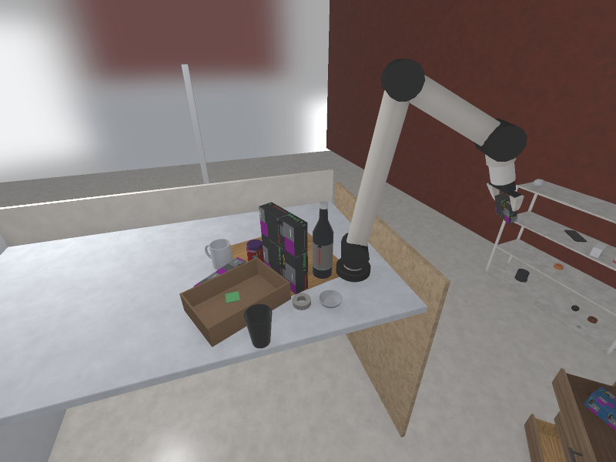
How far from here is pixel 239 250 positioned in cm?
133.1

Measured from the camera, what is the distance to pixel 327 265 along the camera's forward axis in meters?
1.13

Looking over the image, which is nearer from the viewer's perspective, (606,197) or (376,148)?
(376,148)

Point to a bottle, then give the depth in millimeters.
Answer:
[323, 244], 1082 millimeters

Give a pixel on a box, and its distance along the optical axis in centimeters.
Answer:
(505, 208), 98.3 centimeters

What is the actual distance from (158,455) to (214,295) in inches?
37.52

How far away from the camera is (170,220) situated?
1.54 metres

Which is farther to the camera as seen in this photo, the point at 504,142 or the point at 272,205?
the point at 272,205

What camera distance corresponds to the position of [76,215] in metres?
1.40

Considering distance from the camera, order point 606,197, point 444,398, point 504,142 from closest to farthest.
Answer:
point 504,142, point 444,398, point 606,197

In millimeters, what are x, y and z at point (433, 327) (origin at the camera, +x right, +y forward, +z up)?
(452, 1089, -347)

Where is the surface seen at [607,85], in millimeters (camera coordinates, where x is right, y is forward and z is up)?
(1928, 1957, 940)

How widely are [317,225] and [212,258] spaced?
1.451 feet

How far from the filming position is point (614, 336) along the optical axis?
196.3cm

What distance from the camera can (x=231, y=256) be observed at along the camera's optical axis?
1.22 m

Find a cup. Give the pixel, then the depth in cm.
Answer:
(259, 329), 83.7 cm

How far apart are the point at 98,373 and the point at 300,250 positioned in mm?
657

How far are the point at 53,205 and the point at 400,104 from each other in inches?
58.81

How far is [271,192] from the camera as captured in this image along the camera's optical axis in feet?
5.36

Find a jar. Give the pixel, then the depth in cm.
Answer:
(255, 249), 116.1 cm

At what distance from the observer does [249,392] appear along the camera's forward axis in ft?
5.48
